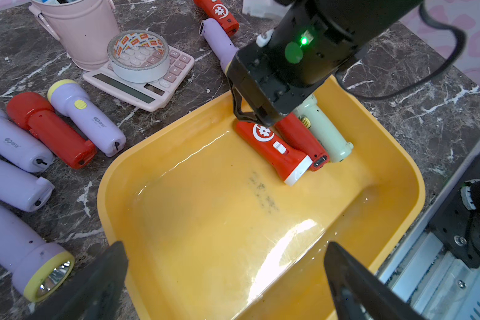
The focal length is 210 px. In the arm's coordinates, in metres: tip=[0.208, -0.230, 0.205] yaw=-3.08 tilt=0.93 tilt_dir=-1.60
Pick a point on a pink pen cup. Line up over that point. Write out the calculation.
Pink pen cup: pixel (80, 23)
Going straight down, the gripper lands at: (207, 246)
Gap right in the picture ≈ -0.185 m
Gap up in the picture ≈ 0.255 m
Picture right, in the arm's axes = (cos(yaw), sin(yaw)) = (cos(-3.08), sin(-3.08)) = (-0.998, -0.062)
Picture up, in the arm's axes = (-sin(yaw), cos(yaw)) = (0.062, -0.998)
Move = gap right × picture right + gap up × picture up = -0.185 × (-0.998, -0.062) + 0.255 × (0.062, -0.998) = (0.200, -0.243) m
Target = tip + move = (0.208, -0.230) + (0.200, -0.243) = (0.408, -0.473) m
Distance to move = √(0.200² + (-0.243)²) = 0.315 m
Lined up already (within 0.02 m)? 0.315 ≥ 0.02, so no
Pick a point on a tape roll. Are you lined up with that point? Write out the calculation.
Tape roll: pixel (138, 49)
Going straight down, the gripper lands at: (207, 246)
Gap right in the picture ≈ -0.132 m
Gap up in the picture ≈ 0.288 m
Picture right, in the arm's axes = (cos(yaw), sin(yaw)) = (cos(-3.08), sin(-3.08)) = (-0.998, -0.062)
Picture up, in the arm's axes = (-sin(yaw), cos(yaw)) = (0.062, -0.998)
Move = gap right × picture right + gap up × picture up = -0.132 × (-0.998, -0.062) + 0.288 × (0.062, -0.998) = (0.150, -0.279) m
Target = tip + move = (0.208, -0.230) + (0.150, -0.279) = (0.358, -0.509) m
Distance to move = √(0.150² + (-0.279)²) = 0.317 m
Lined up (within 0.02 m)? 0.317 ≥ 0.02, so no
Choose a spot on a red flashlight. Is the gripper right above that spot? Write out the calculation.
Red flashlight: pixel (31, 111)
Going straight down, the gripper lands at: (207, 246)
Gap right in the picture ≈ -0.241 m
Gap up in the picture ≈ 0.152 m
Picture right, in the arm's axes = (cos(yaw), sin(yaw)) = (cos(-3.08), sin(-3.08)) = (-0.998, -0.062)
Picture up, in the arm's axes = (-sin(yaw), cos(yaw)) = (0.062, -0.998)
Move = gap right × picture right + gap up × picture up = -0.241 × (-0.998, -0.062) + 0.152 × (0.062, -0.998) = (0.250, -0.137) m
Target = tip + move = (0.208, -0.230) + (0.250, -0.137) = (0.458, -0.367) m
Distance to move = √(0.250² + (-0.137)²) = 0.285 m
Lined up (within 0.02 m)? 0.285 ≥ 0.02, so no
